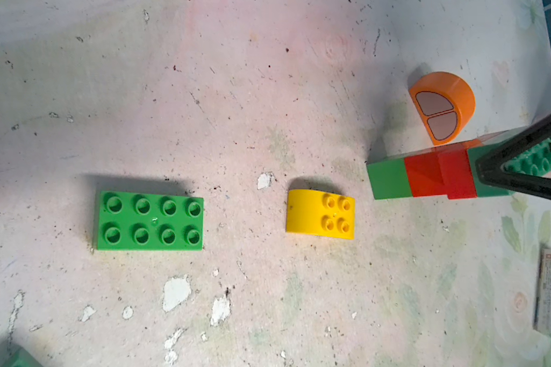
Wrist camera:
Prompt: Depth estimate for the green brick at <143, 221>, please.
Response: roughly 21.2 centimetres

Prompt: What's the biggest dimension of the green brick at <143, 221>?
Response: roughly 6.1 centimetres

